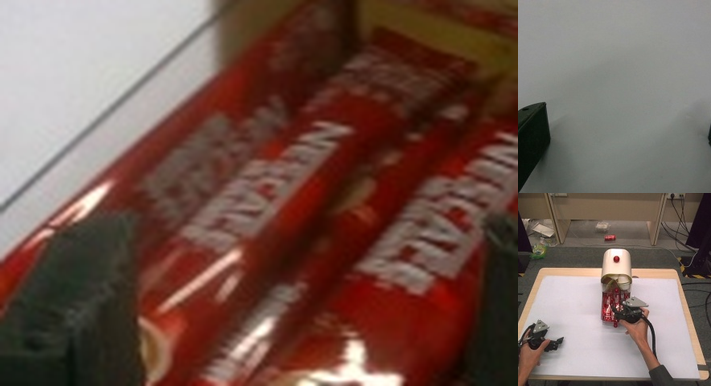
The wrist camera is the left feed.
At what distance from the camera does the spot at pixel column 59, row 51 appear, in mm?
approximately 324 mm

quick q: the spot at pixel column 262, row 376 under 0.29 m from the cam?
yes

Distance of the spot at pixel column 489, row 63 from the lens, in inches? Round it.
approximately 7 in

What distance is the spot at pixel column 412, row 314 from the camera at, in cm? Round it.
approximately 13 cm

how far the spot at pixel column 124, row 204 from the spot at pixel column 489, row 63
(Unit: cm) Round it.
approximately 8 cm

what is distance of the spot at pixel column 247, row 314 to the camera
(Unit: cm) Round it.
approximately 15 cm

